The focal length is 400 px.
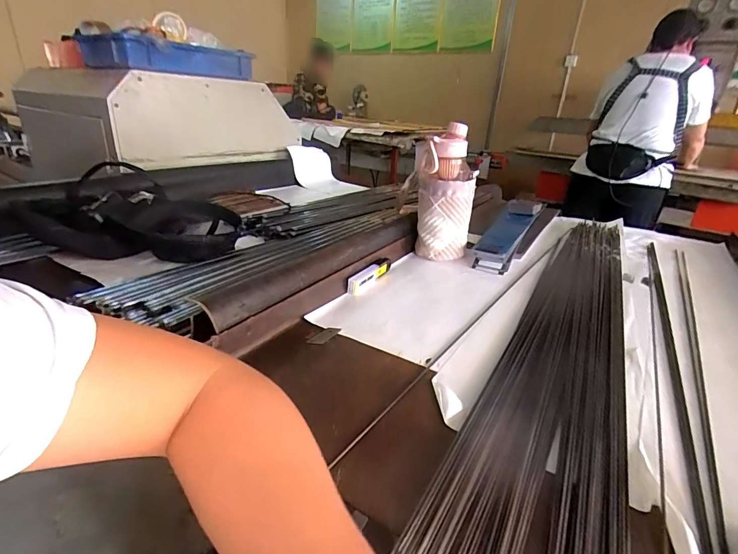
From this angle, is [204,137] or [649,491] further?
[204,137]

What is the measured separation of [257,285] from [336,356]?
13.2 centimetres

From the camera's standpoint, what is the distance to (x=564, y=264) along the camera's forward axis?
2.592ft

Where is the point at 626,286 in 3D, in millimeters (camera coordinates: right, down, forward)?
(467, 18, 722)

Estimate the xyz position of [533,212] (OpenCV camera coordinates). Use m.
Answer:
(0.431, -0.170, 1.042)

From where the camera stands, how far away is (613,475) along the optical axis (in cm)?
34.7

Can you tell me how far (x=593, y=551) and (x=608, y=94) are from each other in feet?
6.341

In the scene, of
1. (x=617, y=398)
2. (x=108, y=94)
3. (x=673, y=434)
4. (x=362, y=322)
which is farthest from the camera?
(x=108, y=94)

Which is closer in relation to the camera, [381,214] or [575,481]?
[575,481]

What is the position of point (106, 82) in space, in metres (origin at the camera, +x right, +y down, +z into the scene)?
(-0.690, -0.513, 1.045)

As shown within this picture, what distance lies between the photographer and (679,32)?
151.8 cm

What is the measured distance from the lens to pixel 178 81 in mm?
1112

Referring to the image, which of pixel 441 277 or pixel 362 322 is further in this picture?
pixel 441 277

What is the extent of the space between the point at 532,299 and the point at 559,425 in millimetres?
274

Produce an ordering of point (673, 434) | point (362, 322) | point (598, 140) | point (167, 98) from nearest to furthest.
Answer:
1. point (673, 434)
2. point (362, 322)
3. point (167, 98)
4. point (598, 140)

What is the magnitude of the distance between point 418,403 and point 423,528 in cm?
13.7

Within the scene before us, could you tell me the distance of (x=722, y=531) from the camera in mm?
306

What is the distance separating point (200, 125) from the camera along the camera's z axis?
1.210m

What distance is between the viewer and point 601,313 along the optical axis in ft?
2.002

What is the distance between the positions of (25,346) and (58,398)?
29 millimetres

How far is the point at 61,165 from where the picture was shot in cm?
142.7

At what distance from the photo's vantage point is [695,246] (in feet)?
3.142

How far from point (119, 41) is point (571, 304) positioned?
1.267 m
